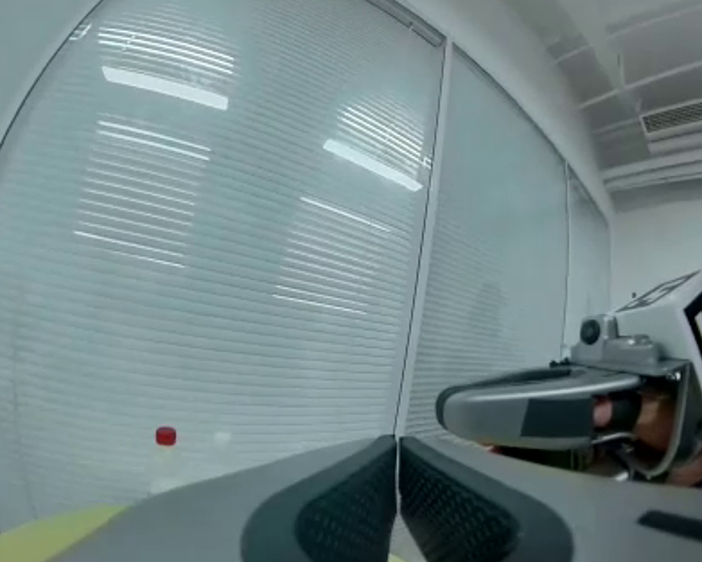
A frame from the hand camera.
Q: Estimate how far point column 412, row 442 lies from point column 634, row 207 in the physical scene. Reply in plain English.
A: The estimated distance from point column 412, row 442 to point column 634, row 207 is 3.347 m.
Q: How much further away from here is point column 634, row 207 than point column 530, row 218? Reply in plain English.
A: The depth gap between point column 530, row 218 and the farther point column 634, row 207 is 0.720 m.
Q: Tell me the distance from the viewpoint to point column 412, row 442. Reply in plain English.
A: Relative to the camera, point column 412, row 442 sits at a depth of 0.096 m.
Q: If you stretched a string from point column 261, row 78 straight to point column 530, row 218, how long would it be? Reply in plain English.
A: A straight line from point column 261, row 78 to point column 530, row 218 would be 1.177 m long.
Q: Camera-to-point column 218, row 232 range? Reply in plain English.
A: The range from the camera to point column 218, row 232 is 0.565 m.
